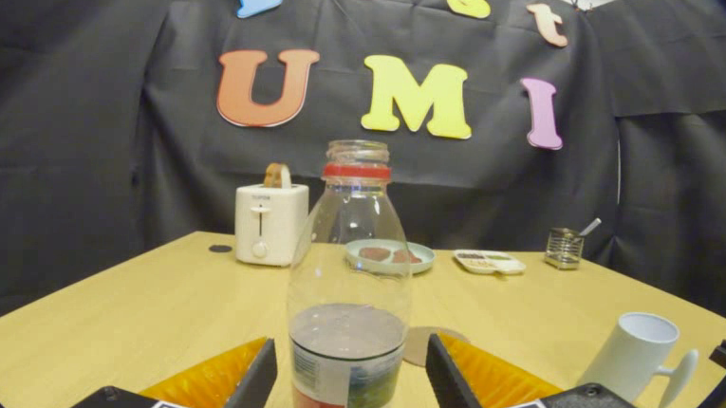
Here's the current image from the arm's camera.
Depth comparison between the surface at (497, 206) and the surface at (121, 380): which is farther? Answer: The surface at (497, 206)
closer one? the surface at (440, 247) / the surface at (534, 346) Answer: The surface at (534, 346)
Of the two, the surface at (454, 188) and the surface at (346, 145), which one is farther back? Answer: The surface at (454, 188)
